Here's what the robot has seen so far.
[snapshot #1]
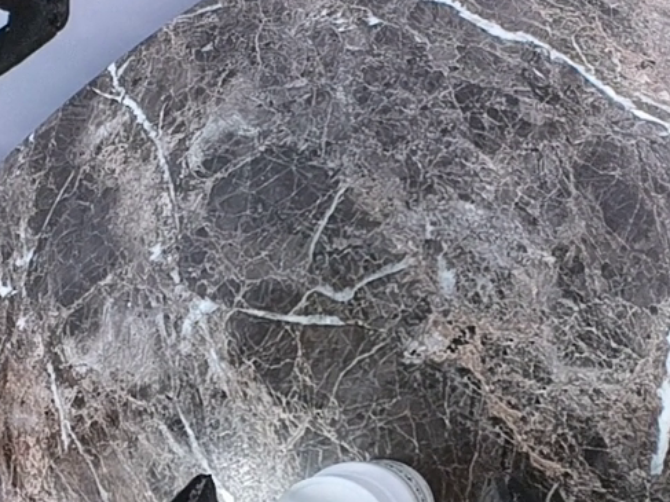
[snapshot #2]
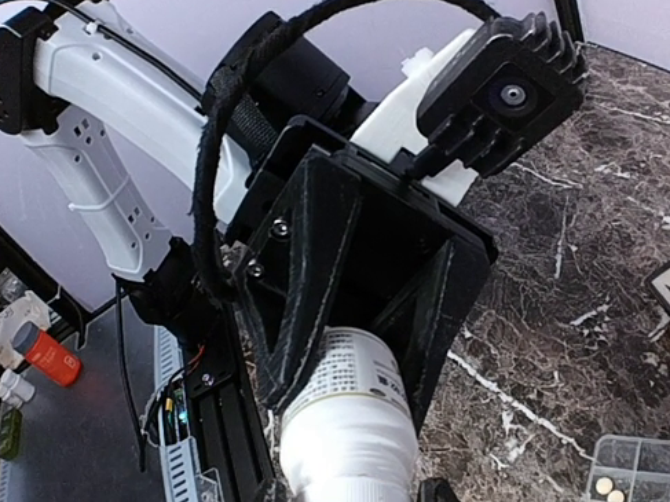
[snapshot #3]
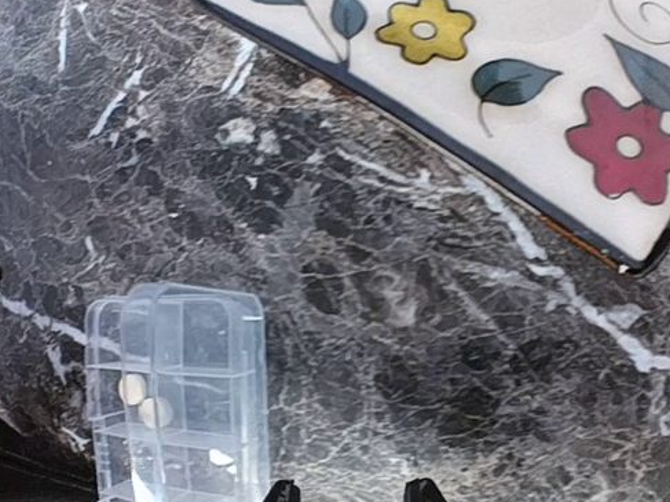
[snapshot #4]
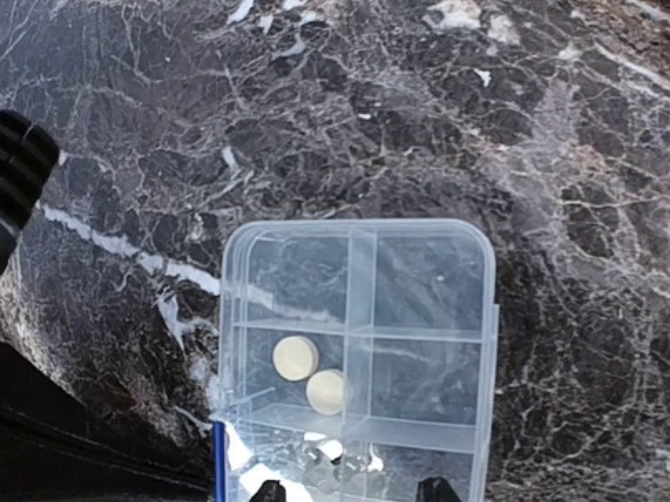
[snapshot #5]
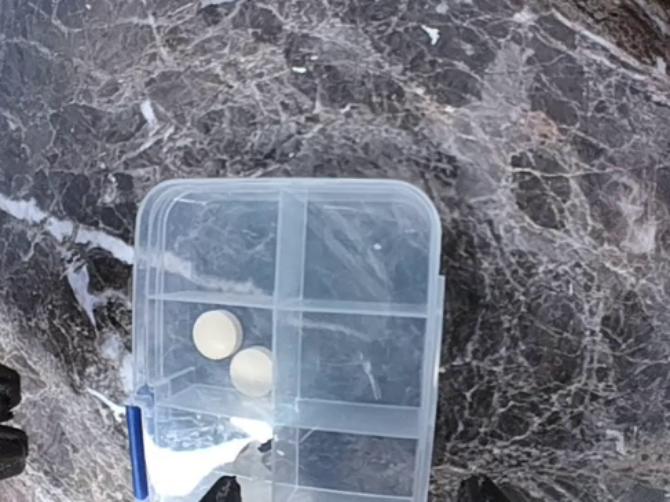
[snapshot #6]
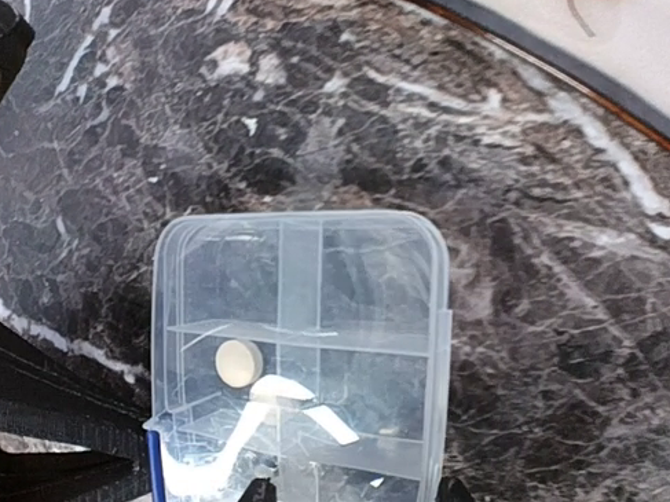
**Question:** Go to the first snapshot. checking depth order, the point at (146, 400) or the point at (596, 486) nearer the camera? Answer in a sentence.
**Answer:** It's the point at (596, 486).

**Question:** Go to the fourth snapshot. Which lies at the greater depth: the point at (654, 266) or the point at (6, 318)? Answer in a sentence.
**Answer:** The point at (6, 318) is further away.

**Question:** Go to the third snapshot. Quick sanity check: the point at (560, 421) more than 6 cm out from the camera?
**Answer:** Yep.

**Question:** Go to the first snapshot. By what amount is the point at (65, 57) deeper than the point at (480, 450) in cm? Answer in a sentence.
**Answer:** I'd say 18.1 cm.

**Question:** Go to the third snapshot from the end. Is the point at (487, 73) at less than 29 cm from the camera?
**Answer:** Yep.

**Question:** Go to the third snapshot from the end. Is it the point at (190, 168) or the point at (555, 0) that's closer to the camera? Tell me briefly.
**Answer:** Should be the point at (555, 0).

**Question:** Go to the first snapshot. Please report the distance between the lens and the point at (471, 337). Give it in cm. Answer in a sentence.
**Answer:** It's roughly 15.2 cm from the lens.

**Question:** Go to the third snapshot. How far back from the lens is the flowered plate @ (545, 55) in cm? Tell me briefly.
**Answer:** Somewhere near 14.4 cm.

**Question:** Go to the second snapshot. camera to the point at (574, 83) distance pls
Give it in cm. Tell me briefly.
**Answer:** 11.6 cm, roughly.

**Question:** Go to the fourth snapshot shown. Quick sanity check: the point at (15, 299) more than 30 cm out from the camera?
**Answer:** Nope.

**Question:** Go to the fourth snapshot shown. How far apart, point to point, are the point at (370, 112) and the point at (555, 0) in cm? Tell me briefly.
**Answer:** Around 6.4 cm, point to point.

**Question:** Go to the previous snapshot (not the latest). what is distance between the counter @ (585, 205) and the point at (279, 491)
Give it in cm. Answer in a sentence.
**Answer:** The distance is about 10.7 cm.

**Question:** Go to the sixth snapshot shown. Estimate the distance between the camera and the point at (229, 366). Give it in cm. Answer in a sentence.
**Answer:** That's 10.6 cm.

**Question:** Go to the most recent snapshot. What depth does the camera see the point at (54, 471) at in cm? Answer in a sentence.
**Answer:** I'd say 10.8 cm.

